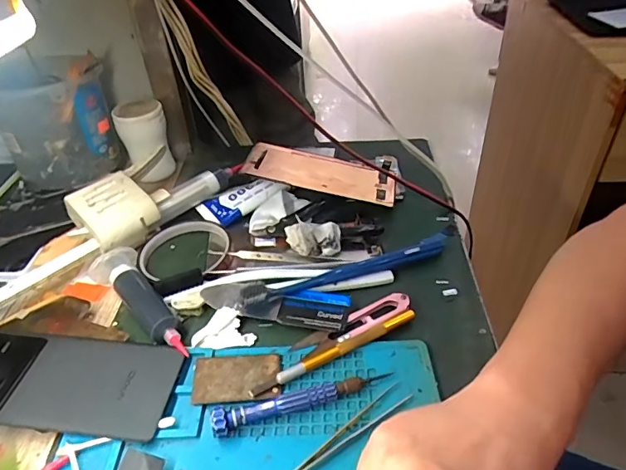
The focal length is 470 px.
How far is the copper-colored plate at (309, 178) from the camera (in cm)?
50.3
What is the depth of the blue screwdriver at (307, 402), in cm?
31.0
